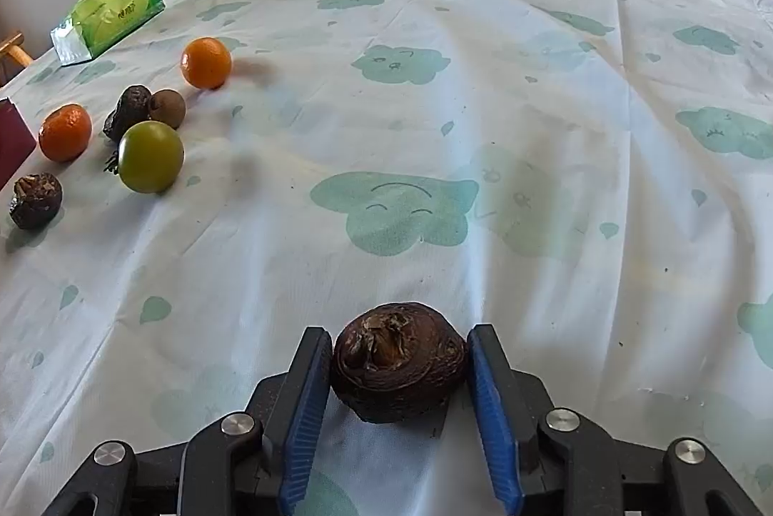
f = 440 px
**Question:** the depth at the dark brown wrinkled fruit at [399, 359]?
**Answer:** roughly 10.8 cm

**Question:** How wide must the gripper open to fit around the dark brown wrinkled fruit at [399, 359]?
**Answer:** roughly 3.6 cm

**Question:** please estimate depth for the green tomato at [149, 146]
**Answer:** roughly 18.1 cm

